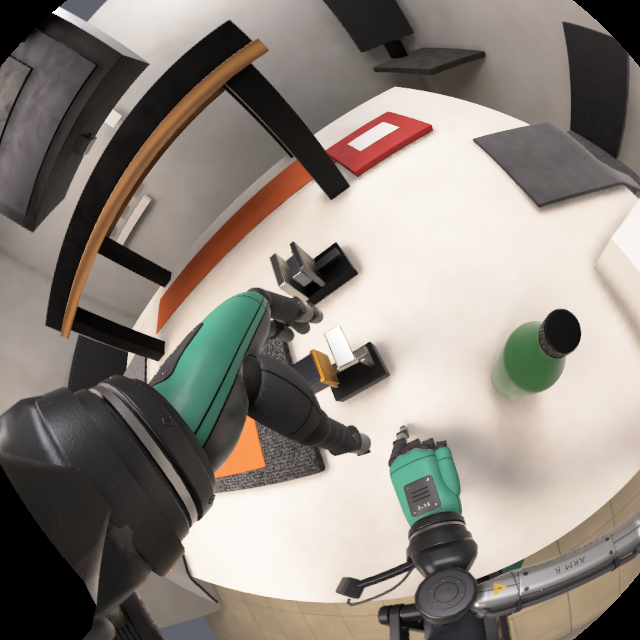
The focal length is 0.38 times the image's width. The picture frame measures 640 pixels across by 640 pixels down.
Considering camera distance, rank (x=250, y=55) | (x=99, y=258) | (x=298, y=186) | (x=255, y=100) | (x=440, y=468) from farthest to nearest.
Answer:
1. (x=99, y=258)
2. (x=298, y=186)
3. (x=255, y=100)
4. (x=250, y=55)
5. (x=440, y=468)

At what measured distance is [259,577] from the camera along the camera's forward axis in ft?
1.124

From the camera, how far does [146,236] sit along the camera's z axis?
1.648 metres

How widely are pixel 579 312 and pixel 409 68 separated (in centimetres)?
149.4

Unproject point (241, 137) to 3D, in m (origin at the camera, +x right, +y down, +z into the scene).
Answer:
(-0.563, -1.308, 1.362)

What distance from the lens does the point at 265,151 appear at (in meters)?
1.513

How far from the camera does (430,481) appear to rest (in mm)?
199

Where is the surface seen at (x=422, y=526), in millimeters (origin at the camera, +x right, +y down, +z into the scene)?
(95, 191, 157)

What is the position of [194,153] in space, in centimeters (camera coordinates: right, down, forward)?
(-90.1, -119.5, 132.0)

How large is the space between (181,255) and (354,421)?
2172 millimetres

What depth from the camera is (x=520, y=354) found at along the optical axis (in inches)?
6.61

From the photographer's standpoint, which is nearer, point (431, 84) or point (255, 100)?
point (255, 100)

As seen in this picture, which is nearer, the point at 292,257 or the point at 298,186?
the point at 292,257

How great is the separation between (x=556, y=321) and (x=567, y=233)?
0.371 meters

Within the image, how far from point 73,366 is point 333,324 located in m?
2.011

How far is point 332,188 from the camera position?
61.1 cm

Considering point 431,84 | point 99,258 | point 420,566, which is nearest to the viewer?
point 420,566

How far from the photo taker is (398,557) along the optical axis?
0.255 metres

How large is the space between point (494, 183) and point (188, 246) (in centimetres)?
220.2

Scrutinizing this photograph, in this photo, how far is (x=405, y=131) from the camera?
0.558 meters

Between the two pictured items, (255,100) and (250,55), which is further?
(255,100)

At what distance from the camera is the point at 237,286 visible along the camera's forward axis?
73.8cm

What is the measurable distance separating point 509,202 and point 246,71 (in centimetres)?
60.5
